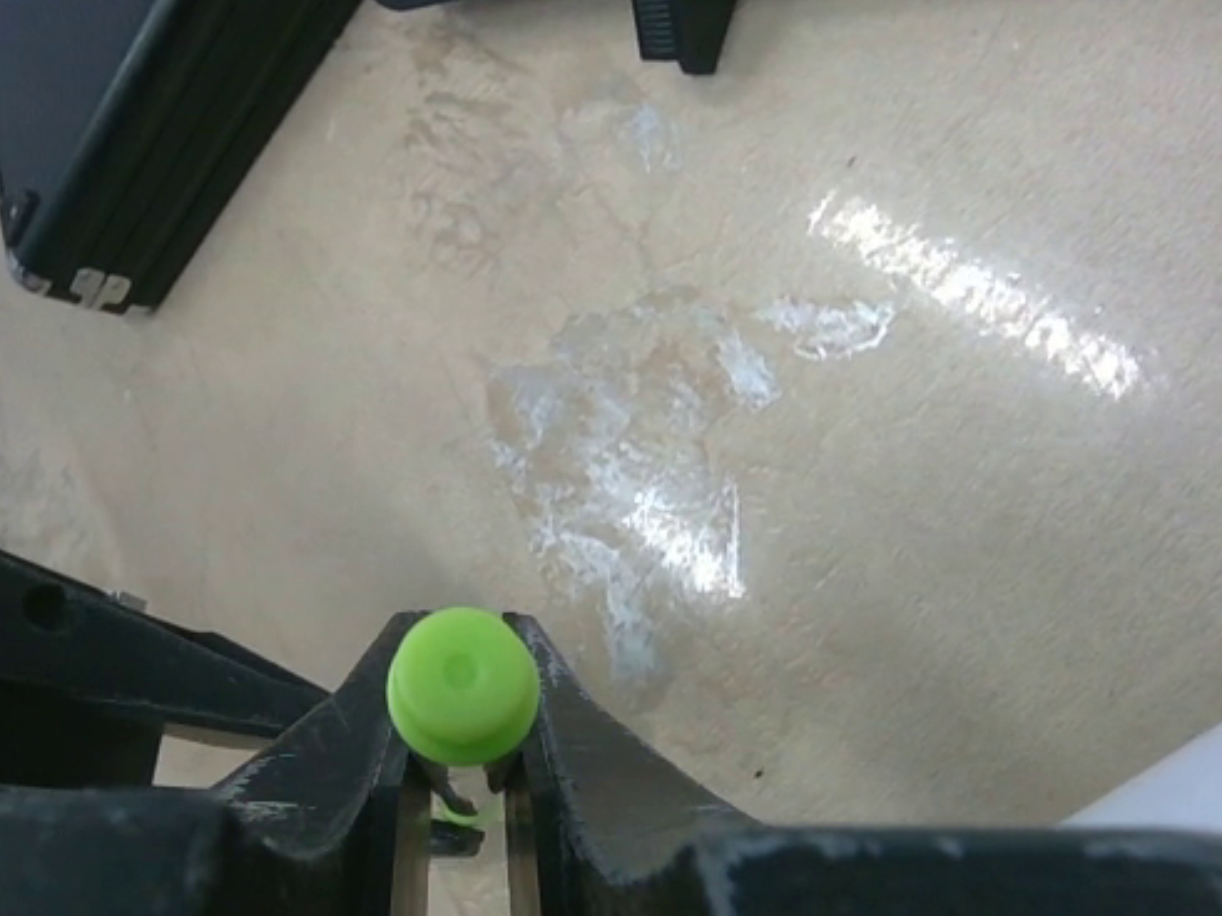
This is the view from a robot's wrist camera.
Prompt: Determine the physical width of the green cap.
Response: roughly 13mm

